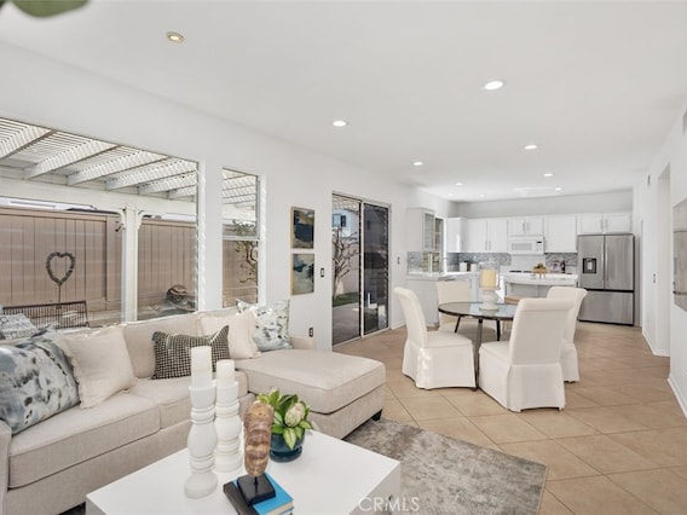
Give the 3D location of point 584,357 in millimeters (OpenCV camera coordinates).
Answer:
(3006, 1243, 4816)

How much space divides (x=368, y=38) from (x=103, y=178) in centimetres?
221

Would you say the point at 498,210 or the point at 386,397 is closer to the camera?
the point at 386,397

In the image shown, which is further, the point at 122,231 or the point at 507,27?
the point at 122,231

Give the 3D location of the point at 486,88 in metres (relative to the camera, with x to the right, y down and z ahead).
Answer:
(1.10, -1.29, 2.98)

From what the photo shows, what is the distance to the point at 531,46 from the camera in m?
2.38

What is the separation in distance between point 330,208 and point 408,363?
7.24 ft

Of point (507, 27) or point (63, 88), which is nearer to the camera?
point (507, 27)

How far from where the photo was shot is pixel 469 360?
3745mm

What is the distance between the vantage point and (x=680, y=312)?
10.9 feet

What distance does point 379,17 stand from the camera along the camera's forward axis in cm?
211

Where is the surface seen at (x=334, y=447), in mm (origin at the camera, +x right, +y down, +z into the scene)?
(-43, 929, 1913)

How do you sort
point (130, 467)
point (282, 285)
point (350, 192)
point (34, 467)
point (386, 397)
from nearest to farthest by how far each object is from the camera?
1. point (34, 467)
2. point (130, 467)
3. point (386, 397)
4. point (282, 285)
5. point (350, 192)

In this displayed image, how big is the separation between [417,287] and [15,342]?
561cm

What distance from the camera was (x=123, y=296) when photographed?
314 cm

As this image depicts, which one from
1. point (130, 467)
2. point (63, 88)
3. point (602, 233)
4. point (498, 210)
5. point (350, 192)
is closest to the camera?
point (130, 467)

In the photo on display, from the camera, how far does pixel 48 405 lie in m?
2.04

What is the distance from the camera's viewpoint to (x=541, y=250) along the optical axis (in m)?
7.91

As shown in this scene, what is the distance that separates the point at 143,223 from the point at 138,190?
0.27 m

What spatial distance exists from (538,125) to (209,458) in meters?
3.90

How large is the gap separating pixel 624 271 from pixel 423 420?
5710 mm

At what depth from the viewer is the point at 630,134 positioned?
405cm

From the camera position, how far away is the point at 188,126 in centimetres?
345
